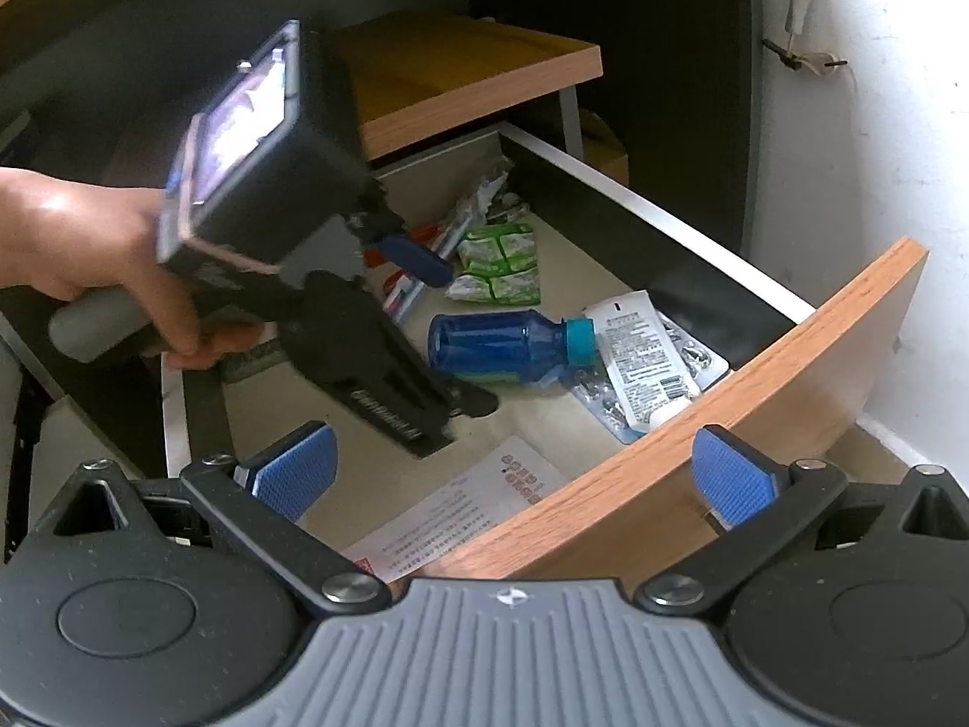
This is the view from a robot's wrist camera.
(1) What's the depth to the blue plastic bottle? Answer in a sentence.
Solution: The z-distance from the camera to the blue plastic bottle is 12.8 inches.
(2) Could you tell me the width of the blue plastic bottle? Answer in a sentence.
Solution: In reality, the blue plastic bottle is 1.6 inches wide.
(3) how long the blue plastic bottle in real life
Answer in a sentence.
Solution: In real life, the blue plastic bottle is about 4.0 inches long.
